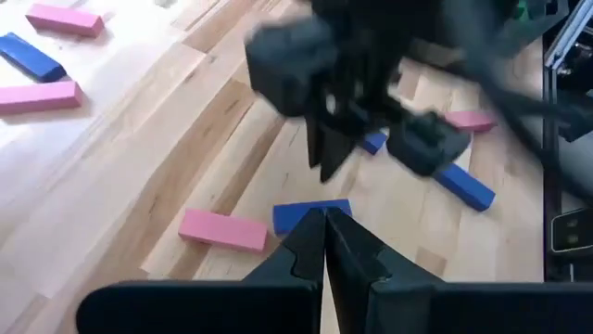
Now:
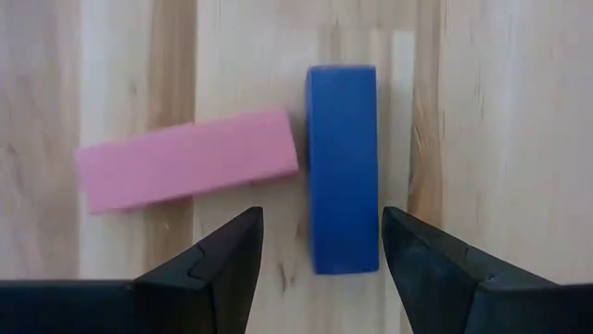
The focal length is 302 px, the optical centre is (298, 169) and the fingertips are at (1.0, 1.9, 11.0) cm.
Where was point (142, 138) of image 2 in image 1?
[207, 214]
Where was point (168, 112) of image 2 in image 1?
[221, 209]
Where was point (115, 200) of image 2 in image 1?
[187, 230]
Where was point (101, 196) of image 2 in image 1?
[184, 226]
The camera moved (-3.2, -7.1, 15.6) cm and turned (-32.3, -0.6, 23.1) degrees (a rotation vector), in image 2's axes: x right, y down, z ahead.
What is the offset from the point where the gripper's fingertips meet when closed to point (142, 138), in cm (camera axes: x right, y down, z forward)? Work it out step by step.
Match in image 1: (207, 214)
Lens distortion: small
Without the rotation = (207, 214) rotated by (32.3, 0.6, -23.1) degrees = (197, 76)
Shift in y = 76 - 138 = -62 px
Pixels from centre = 76 - 169 = -93 px
Depth = (focal length * move down - pixels from centre * move ahead) / shift = (302 * (-7.1) - (-93) * 15.6) / (-62) = (-2144.2 - (-1450.8)) / (-62) = -693.4 / (-62) = 11.2 cm
Right of the camera = (x - centre x) * depth / focal length = (142 - 298) * 11.2 / 302 = -5.8 cm
Down from the camera = (y - centre y) * depth / focal length = (138 - 169) * 11.2 / 302 = -1.1 cm
Offset = (right, down, depth) - fingertips = (-5.8, -1.1, 11.2) - (1.0, 1.9, 11.0) = (-6.8, -3.0, 0.2) cm
Would the fingertips close on that exact spot? no
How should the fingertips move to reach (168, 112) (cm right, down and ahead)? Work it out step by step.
Match in image 1: (221, 209)
Lens distortion: small
Without the rotation = (221, 209) rotated by (32.3, 0.6, -23.1) degrees = (207, 65)
Shift in y = 65 - 112 = -47 px
Pixels from centre = 65 - 169 = -104 px
Depth = (focal length * move down - pixels from centre * move ahead) / shift = (302 * (-7.1) - (-104) * 15.6) / (-47) = (-2144.2 - (-1622.4)) / (-47) = -521.8 / (-47) = 11.1 cm
Right of the camera = (x - centre x) * depth / focal length = (168 - 298) * 11.1 / 302 = -4.8 cm
Down from the camera = (y - centre y) * depth / focal length = (112 - 169) * 11.1 / 302 = -2.1 cm
Offset = (right, down, depth) - fingertips = (-4.8, -2.1, 11.1) - (1.0, 1.9, 11.0) = (-5.8, -4.0, 0.1) cm
Would the fingertips close on that exact spot? no
